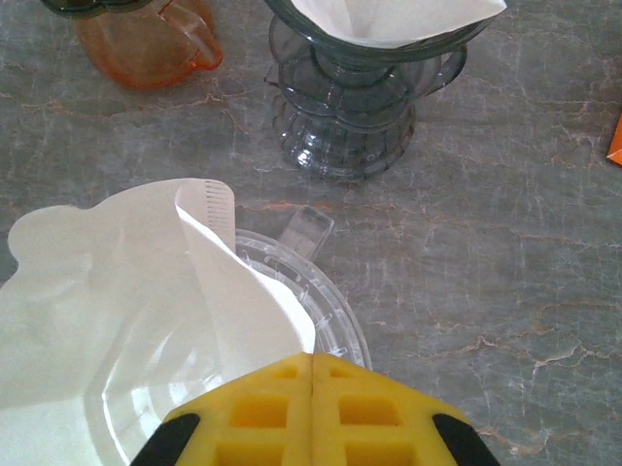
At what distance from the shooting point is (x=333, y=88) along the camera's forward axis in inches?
8.21

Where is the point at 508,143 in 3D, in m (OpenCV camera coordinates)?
(0.161, -0.072, 0.314)

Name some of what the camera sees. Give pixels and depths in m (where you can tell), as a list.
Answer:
- orange dripper [146, 44]: 0.265 m
- coffee filter [117, 291]
- grey dripper [345, 107]: 0.208 m

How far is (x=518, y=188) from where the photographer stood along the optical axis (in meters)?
0.309

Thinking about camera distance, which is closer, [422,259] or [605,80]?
[422,259]

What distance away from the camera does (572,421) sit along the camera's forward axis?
0.284 metres

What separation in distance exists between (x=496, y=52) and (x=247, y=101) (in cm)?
21.8

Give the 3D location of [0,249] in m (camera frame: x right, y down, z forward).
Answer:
(-0.241, 0.015, 0.289)

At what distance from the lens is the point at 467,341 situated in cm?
29.0

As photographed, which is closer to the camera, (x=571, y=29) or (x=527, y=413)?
(x=527, y=413)

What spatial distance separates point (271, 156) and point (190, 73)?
9.6cm

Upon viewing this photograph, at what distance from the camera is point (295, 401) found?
0.068 m

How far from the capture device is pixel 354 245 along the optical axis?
0.977 feet

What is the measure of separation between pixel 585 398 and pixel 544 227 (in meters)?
0.133

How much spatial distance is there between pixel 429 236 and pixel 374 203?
50mm

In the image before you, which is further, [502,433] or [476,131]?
[476,131]

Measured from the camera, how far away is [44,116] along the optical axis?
11.98 inches

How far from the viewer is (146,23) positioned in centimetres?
25.0
